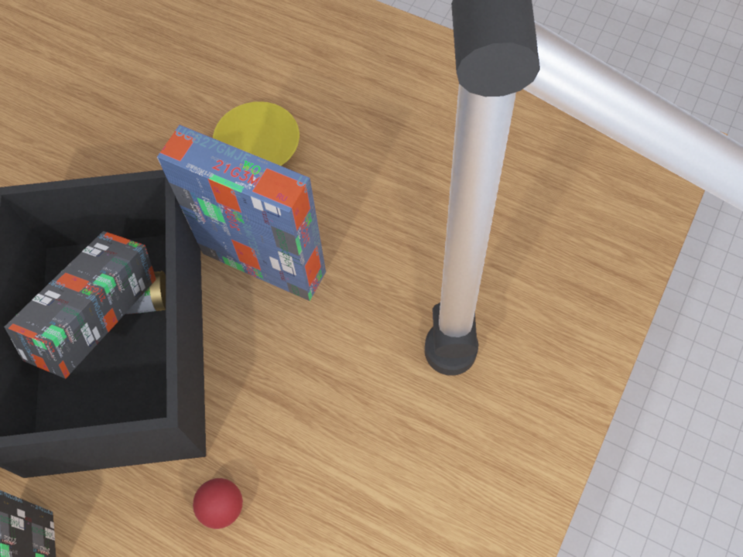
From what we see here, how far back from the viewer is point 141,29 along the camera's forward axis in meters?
1.488

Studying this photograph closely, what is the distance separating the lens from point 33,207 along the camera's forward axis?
1.185 m

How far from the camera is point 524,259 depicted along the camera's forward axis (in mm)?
1273

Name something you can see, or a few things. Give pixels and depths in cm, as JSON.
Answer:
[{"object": "plate", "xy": [260, 131], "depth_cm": 138.2}]

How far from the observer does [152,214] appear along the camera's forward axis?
4.068 ft

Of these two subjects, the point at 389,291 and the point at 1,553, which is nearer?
the point at 1,553

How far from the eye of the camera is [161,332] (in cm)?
123.1

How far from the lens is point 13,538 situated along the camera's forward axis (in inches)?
38.52

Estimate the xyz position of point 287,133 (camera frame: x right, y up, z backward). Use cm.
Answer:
(-14.3, 24.7, -137.0)

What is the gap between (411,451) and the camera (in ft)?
3.771

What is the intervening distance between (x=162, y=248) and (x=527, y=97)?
67.3 cm

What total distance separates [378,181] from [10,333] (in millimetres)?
609

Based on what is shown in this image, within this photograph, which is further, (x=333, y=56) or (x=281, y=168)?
(x=333, y=56)

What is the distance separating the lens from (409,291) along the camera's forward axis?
1.254m

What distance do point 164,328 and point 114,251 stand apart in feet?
0.504

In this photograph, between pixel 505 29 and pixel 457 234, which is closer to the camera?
pixel 505 29

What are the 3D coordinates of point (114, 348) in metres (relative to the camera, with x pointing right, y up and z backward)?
(-0.390, -0.106, -1.222)

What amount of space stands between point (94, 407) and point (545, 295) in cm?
69.8
